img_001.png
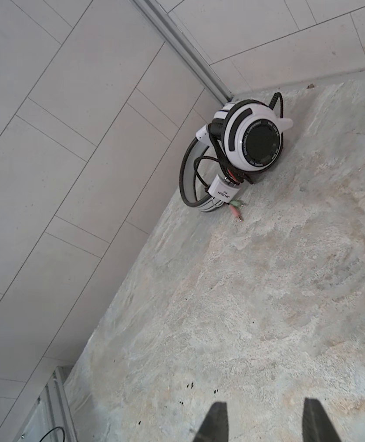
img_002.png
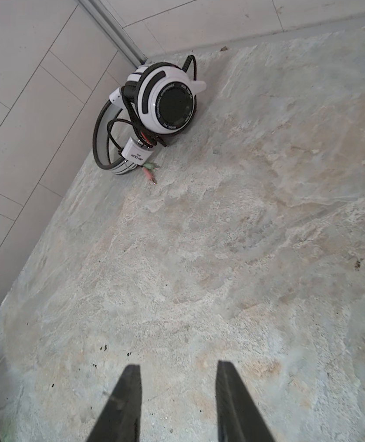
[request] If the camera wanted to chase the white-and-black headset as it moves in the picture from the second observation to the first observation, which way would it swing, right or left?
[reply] Right.
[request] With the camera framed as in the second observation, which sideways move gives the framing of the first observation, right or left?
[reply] Left.
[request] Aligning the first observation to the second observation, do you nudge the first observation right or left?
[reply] Left.
